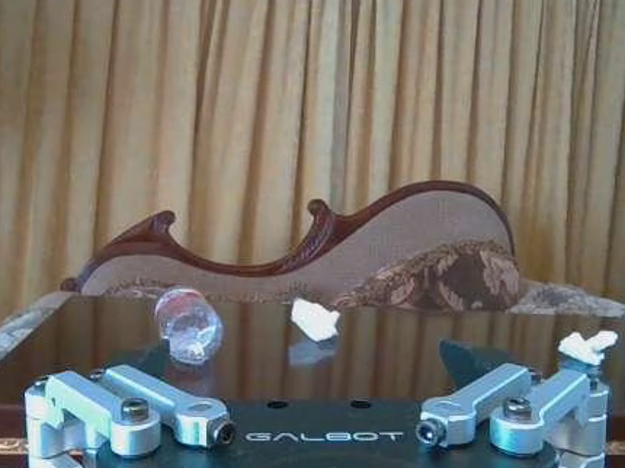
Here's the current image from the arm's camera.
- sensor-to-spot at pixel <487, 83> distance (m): 2.88
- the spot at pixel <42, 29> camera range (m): 2.38
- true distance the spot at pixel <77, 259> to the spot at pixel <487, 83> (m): 2.13
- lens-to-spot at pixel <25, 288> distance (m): 2.46
